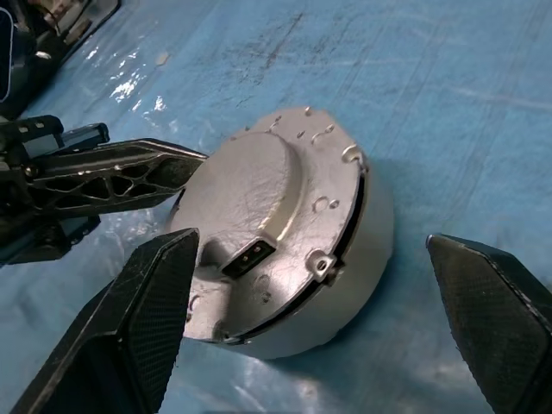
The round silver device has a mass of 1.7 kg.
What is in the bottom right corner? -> It is a black gripper finger with a ridged surface.
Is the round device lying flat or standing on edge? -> Lying flat
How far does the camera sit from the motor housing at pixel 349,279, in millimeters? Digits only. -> 96
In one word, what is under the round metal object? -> Sheet
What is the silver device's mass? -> The silver device has a mass of 1.7 kg.
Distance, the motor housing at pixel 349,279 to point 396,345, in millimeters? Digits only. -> 37
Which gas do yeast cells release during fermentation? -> Carbon dioxide
